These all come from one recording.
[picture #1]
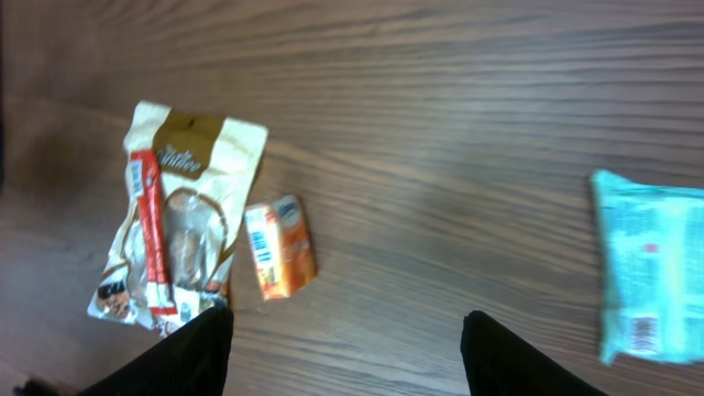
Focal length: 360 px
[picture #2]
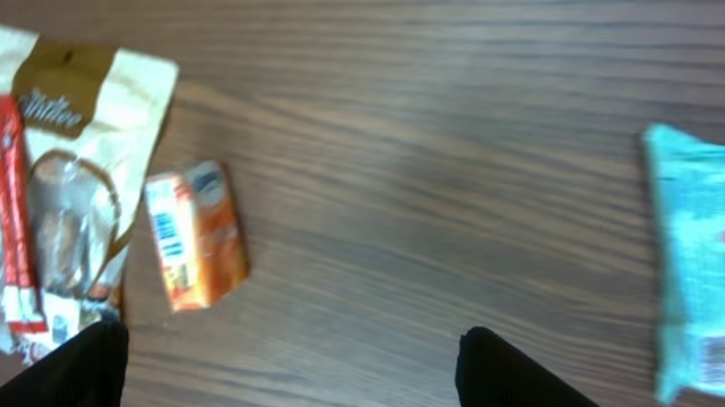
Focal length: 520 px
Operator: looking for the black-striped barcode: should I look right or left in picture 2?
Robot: Right
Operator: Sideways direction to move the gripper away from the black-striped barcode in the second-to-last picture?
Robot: Left
